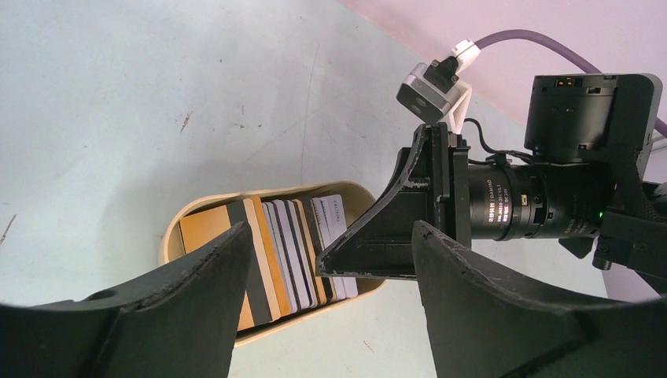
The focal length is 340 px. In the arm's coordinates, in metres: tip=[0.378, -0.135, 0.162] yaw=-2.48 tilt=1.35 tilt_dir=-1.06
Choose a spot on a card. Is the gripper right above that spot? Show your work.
Card: pixel (290, 285)
Where the gripper would land: (225, 279)
Gap right in the picture: about 0.038 m
Gap up in the picture: about -0.006 m
Picture right, in the arm's axes = (cos(yaw), sin(yaw)) = (cos(-2.48), sin(-2.48)) = (-0.789, -0.614)
Picture up, in the arm's axes = (-sin(yaw), cos(yaw)) = (0.614, -0.789)
Move = gap right * picture right + gap up * picture up = 0.038 * (-0.789, -0.614) + (-0.006) * (0.614, -0.789) = (-0.034, -0.019) m
Target = tip + move = (0.378, -0.135) + (-0.034, -0.019) = (0.344, -0.154) m
Distance to move = sqrt((-0.034)^2 + (-0.019)^2) = 0.039 m
Lined up (within 0.02 m)? 0.039 >= 0.02, so no
